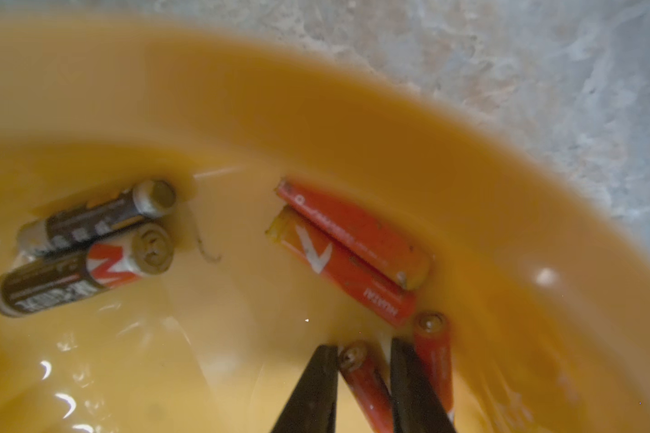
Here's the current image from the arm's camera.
> the depth at the orange-red battery at pixel (x=291, y=231)? Report lengths in m. Format: JSON
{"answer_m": 0.08}
> From end to end, how long is the orange-red battery at pixel (x=291, y=231)? Report lengths in m. Format: JSON
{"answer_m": 0.04}
